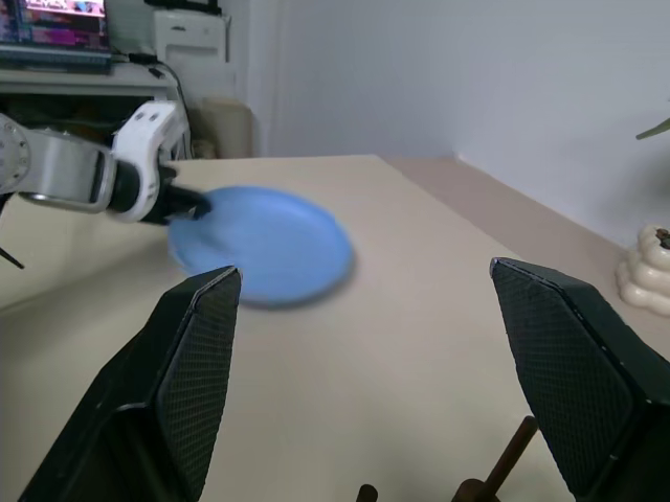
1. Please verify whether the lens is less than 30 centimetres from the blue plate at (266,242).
No
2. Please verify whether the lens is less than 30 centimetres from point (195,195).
No
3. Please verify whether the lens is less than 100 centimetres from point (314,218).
Yes
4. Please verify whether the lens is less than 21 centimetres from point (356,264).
No
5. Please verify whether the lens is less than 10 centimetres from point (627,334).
Yes
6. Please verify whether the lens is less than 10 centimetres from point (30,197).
No
